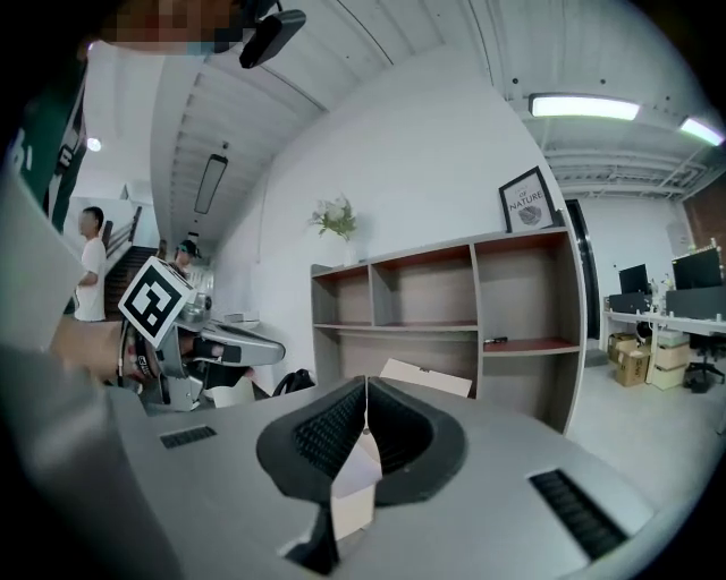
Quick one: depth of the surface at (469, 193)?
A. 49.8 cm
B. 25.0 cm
A. 49.8 cm
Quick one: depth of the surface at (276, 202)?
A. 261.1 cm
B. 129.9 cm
B. 129.9 cm
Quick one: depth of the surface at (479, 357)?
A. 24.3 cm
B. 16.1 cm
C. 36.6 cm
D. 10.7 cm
C. 36.6 cm
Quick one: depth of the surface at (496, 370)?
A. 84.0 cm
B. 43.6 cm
B. 43.6 cm
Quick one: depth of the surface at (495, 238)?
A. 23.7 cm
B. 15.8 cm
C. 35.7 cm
C. 35.7 cm
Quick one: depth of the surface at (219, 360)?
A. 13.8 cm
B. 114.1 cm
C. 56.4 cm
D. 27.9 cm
A. 13.8 cm
